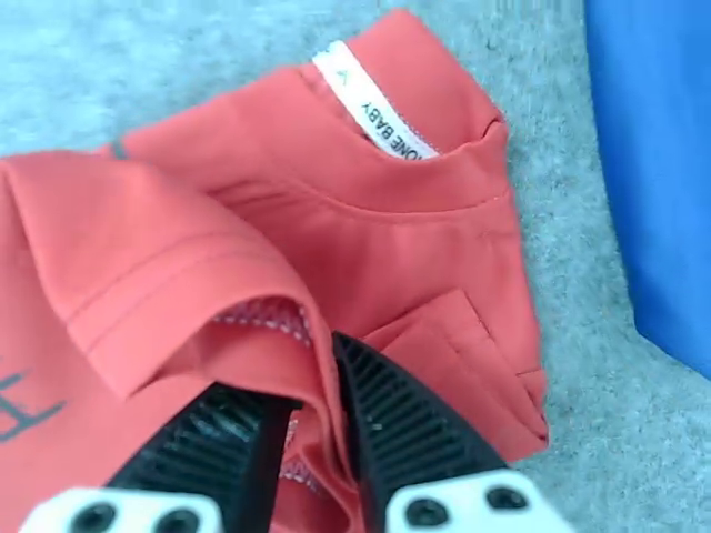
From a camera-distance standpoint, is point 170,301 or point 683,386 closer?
point 170,301

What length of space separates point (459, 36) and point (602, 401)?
0.459 feet

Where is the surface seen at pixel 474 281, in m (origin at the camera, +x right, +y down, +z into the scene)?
(0.042, 0.006, 0.162)

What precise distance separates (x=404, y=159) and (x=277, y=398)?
8.1 cm

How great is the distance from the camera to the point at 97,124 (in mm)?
160

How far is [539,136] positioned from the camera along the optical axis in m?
0.176

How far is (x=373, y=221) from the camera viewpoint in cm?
15.6

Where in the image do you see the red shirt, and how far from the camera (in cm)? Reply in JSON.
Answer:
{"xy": [377, 222], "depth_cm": 15.6}

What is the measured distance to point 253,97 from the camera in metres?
0.146

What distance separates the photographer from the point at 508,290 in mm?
163

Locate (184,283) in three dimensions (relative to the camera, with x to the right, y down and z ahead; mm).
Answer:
(-30, 4, 96)

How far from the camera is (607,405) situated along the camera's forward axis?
0.613ft

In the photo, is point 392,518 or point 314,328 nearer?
point 392,518

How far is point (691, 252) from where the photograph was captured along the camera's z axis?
0.152m

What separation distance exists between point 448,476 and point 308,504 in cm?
7.0

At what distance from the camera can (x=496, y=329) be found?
0.532ft

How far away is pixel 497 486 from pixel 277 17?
0.149 metres
